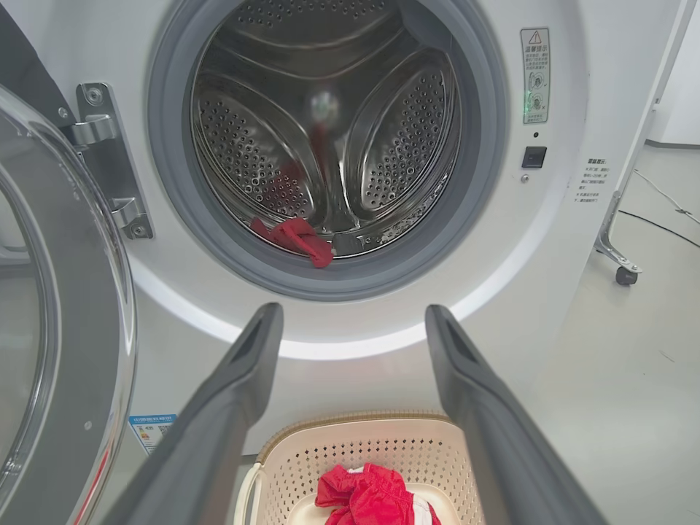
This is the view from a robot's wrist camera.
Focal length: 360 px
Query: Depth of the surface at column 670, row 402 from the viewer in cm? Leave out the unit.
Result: 62.9
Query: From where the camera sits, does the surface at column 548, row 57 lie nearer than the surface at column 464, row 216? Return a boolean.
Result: true
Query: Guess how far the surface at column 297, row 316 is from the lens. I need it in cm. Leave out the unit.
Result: 41.2
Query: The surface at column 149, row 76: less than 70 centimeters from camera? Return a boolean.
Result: true
